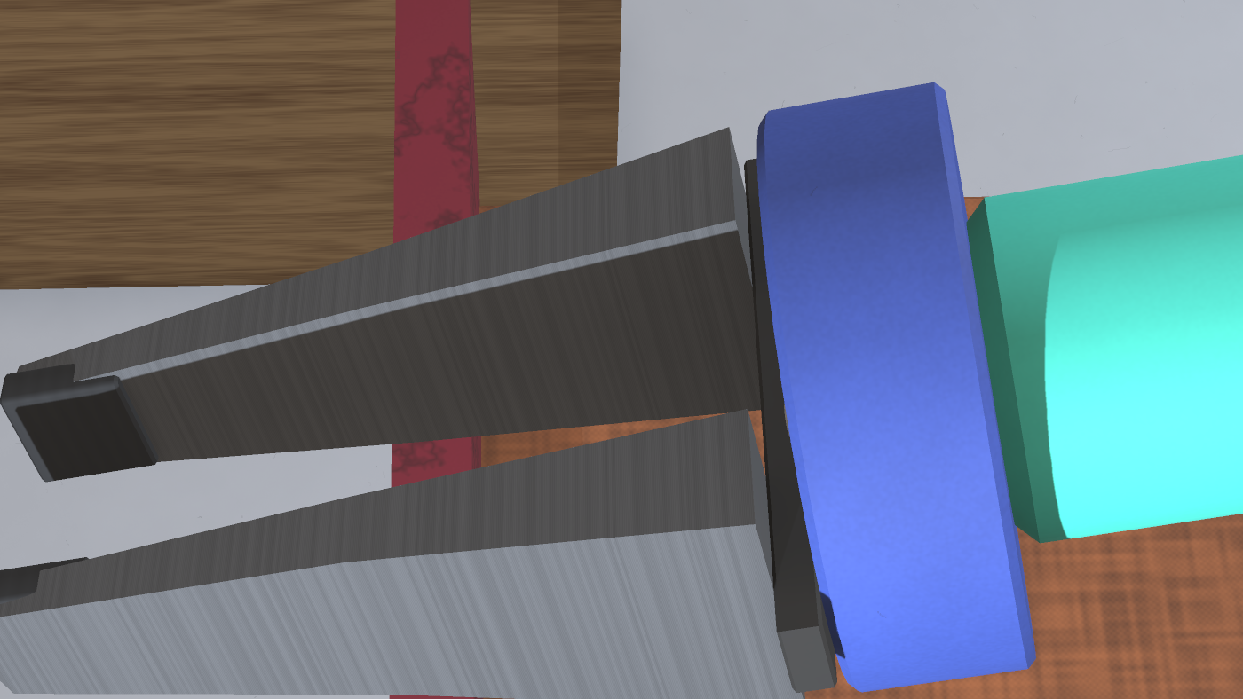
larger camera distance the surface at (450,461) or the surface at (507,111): surface at (507,111)
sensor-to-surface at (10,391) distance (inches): 16.0
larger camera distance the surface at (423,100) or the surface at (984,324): surface at (423,100)
